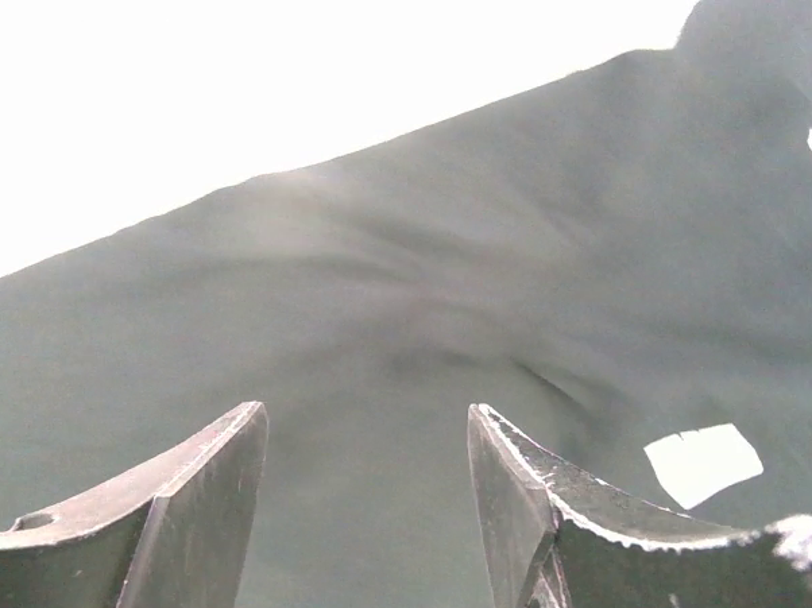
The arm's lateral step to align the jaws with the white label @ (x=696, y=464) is 16.2 cm to the right.
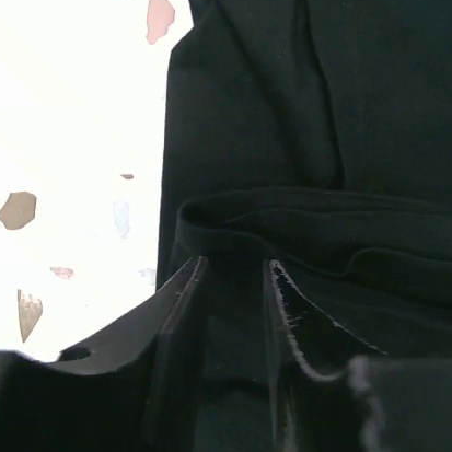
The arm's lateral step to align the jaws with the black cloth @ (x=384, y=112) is 6.1 cm to the right.
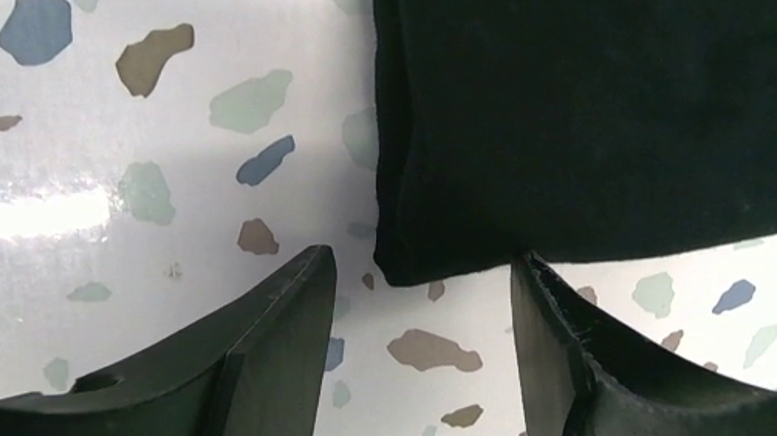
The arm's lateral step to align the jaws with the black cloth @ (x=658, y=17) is 6.9 cm to the right.
